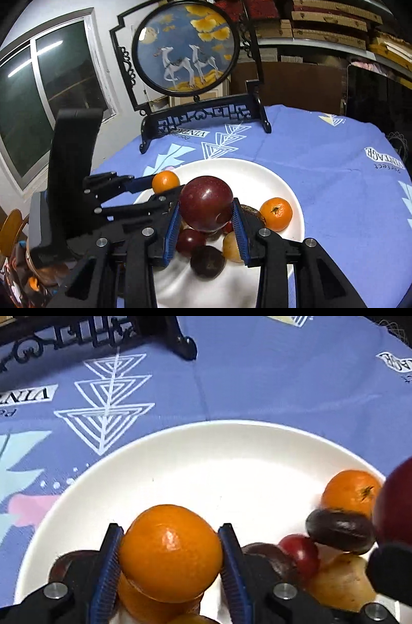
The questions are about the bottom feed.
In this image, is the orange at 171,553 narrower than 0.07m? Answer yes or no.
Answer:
yes
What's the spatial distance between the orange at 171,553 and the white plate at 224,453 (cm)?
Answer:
14.3cm
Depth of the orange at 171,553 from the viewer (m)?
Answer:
0.098m
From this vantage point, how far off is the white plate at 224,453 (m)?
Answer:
0.230m
